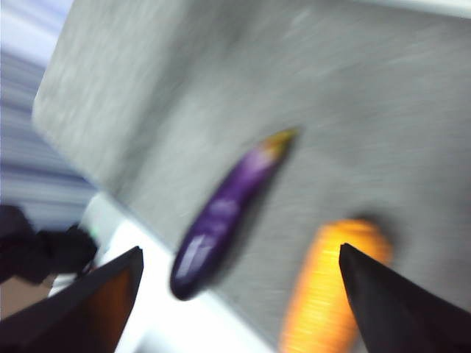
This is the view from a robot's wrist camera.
To hide the corn cob, which half of the photo should you cover, the left or right?
=> right
Viewed from the camera, which direction does the eggplant move if it trades places with the corn cob: right or left?
=> right
